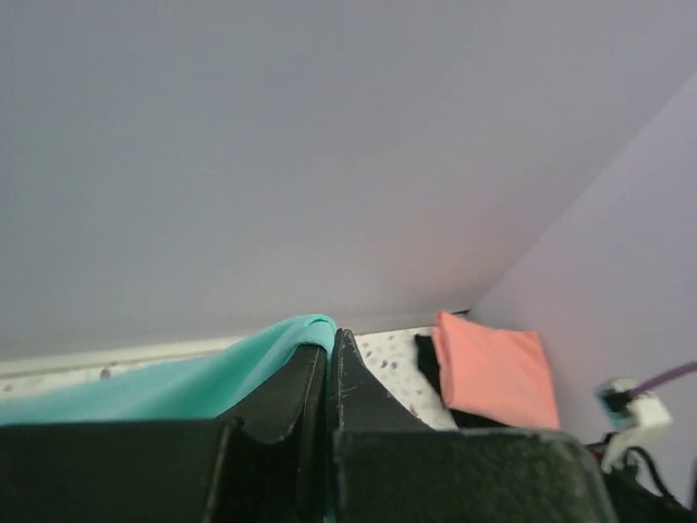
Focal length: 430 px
* **distance camera to pixel x=468, y=469:** 3.2 cm
* **distant one of pixel x=413, y=389, pixel x=384, y=180:** pixel x=413, y=389
* **farther of pixel x=255, y=134 and pixel x=183, y=266:** pixel x=183, y=266
